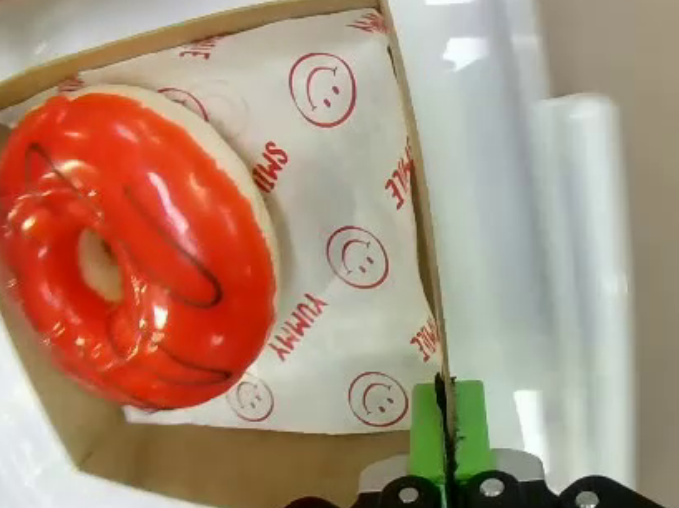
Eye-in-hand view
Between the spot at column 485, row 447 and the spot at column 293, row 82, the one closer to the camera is the spot at column 485, row 447.
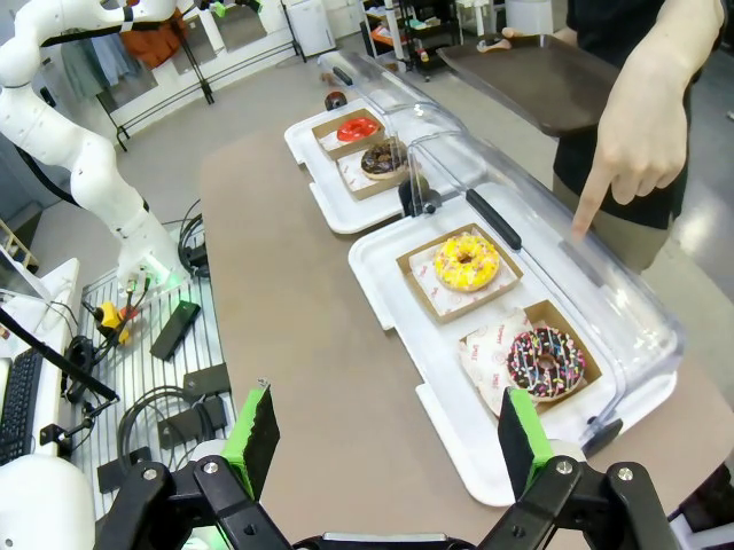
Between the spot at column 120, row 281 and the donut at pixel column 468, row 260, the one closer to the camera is the donut at pixel column 468, row 260.
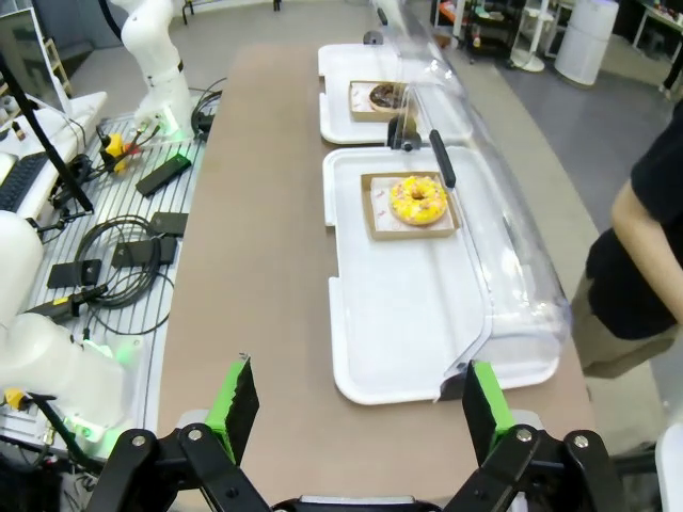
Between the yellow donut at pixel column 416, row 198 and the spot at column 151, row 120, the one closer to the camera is the yellow donut at pixel column 416, row 198.
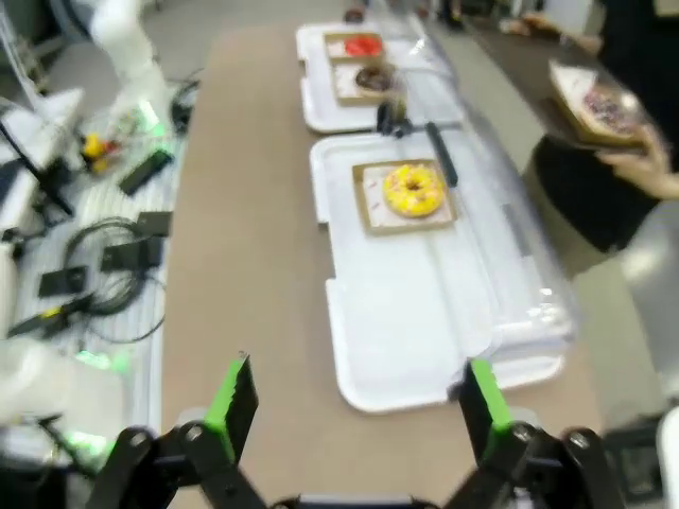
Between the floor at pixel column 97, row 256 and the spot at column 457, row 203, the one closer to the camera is the spot at column 457, row 203.
